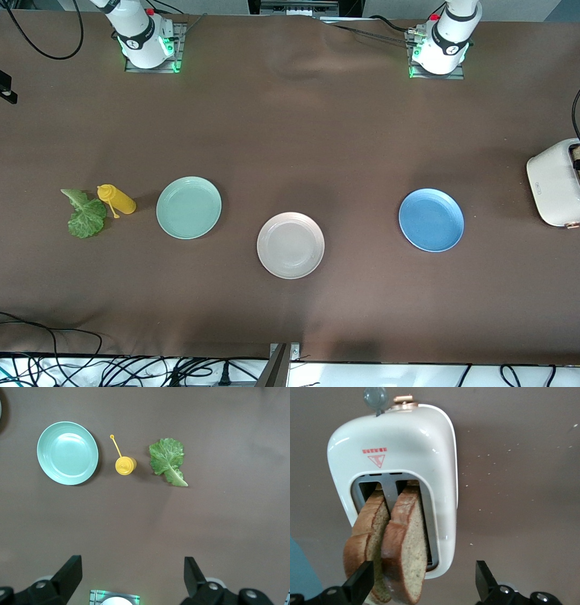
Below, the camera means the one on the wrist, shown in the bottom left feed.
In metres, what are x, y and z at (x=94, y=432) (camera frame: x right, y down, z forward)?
(-0.169, -0.209, 0.570)

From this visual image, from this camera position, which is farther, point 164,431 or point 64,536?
point 64,536

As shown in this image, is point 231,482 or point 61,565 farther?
point 61,565

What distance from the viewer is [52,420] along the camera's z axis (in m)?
0.563

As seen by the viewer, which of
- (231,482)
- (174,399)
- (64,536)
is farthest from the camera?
(64,536)

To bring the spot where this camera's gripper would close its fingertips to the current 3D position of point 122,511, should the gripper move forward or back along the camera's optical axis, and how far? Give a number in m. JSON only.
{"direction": "forward", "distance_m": 0.457}

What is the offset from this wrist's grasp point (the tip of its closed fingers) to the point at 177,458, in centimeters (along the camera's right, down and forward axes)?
(11.3, -18.5, 40.9)

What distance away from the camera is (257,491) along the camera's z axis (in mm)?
603

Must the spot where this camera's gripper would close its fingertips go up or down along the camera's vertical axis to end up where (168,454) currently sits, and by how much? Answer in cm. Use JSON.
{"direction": "up", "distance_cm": 19.4}

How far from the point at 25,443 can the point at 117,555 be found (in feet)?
1.641

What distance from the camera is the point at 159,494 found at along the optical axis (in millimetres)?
609

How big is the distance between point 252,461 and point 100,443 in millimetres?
508

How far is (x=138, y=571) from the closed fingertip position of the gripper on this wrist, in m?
0.550

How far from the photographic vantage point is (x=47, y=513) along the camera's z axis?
62.6 cm

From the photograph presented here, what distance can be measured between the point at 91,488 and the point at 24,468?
236mm

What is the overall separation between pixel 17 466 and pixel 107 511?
1.127ft

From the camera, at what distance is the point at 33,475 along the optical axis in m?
0.600

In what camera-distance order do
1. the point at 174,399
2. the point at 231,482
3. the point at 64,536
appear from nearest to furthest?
the point at 174,399, the point at 231,482, the point at 64,536

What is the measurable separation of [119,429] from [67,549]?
0.471 m

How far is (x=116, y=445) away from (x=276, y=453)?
52.7 cm

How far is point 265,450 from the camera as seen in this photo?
1.889 feet

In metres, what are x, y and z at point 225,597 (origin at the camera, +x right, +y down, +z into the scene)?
(0.045, 0.057, 0.099)

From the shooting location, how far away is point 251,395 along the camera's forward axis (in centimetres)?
54.5

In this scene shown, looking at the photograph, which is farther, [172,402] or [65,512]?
[65,512]

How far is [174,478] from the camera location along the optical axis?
56.7cm

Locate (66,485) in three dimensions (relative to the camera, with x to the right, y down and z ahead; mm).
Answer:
(-277, -40, 605)

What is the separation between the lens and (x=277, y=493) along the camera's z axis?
0.603 m
